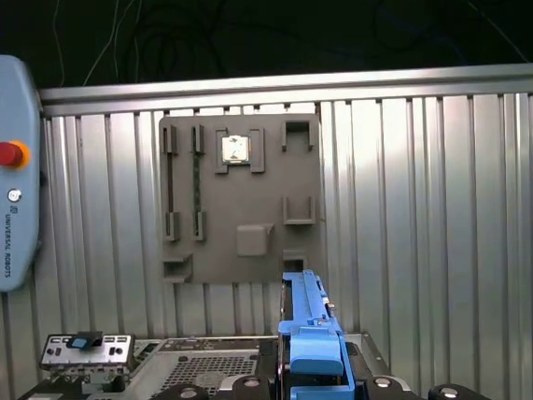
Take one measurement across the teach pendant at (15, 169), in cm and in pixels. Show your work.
True span ≈ 28.9 cm
Edge pixels: (15, 57), (15, 288)
Span in the image = 288 − 57 = 231 px
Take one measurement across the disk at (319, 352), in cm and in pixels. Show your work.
True span ≈ 2.6 cm
Edge pixels: (277, 354), (347, 351)
Span in the image = √((347 − 277)² + (354 − 351)²) = 70 px
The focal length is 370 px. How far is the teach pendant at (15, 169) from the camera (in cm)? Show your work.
Distance from the camera = focal length × true span / span in the image = 370 × 28.9 / 231 = 46.3 cm
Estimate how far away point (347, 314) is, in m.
0.494
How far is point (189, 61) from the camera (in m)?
1.311
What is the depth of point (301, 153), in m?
0.479
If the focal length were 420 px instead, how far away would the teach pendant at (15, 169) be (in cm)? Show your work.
Distance from the camera = focal length × true span / span in the image = 420 × 28.9 / 231 = 52.5 cm
